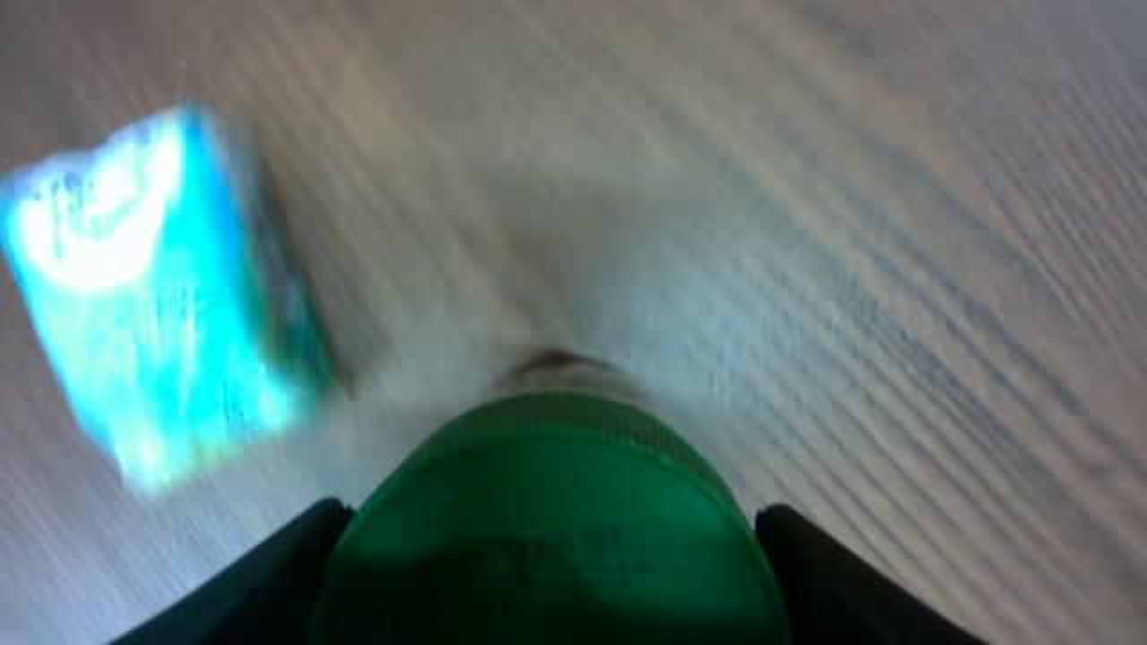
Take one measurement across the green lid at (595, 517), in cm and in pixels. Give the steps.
True size: about 5.2 cm
Opposite edges: (357, 517), (741, 517)
Apparent size = 741 - 357 = 384 px
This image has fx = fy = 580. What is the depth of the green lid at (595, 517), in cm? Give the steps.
Depth = focal length * true size / apparent size = 580 * 5.2 / 384 = 7.9 cm
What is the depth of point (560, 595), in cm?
7.8
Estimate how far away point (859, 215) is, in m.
0.165
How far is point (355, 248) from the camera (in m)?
0.159
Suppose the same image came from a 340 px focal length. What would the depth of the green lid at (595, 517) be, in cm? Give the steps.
Depth = focal length * true size / apparent size = 340 * 5.2 / 384 = 4.6 cm
